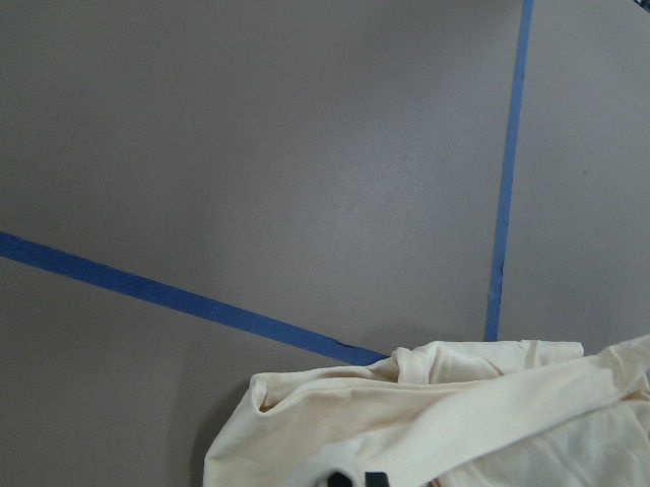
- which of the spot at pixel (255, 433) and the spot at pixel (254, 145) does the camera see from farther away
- The spot at pixel (254, 145)
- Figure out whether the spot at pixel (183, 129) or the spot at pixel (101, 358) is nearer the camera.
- The spot at pixel (101, 358)
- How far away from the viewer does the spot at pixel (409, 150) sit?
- 299 millimetres
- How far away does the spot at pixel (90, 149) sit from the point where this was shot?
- 222 millimetres
